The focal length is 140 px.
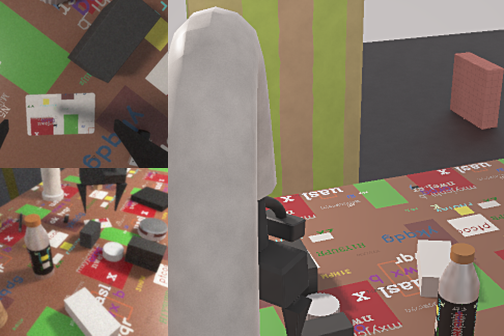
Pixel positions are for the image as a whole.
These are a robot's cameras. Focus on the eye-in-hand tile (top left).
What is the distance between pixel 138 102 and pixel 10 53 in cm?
16.9

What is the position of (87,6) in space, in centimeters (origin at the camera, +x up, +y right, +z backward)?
(8.7, 0.3, -16.6)

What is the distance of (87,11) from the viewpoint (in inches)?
6.56

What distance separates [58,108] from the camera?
0.590 ft

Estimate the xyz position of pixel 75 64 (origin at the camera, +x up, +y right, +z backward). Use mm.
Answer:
(23, -11, -175)

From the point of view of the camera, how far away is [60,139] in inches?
7.46

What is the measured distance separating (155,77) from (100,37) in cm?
11.1

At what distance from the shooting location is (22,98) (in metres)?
0.167

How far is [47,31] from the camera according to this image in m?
0.160

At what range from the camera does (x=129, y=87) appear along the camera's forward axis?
19.7 cm

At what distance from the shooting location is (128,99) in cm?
20.0

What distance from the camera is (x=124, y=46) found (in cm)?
13.0

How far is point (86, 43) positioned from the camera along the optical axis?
122mm

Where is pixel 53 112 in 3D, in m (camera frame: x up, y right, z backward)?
(-0.035, -0.039, -0.179)
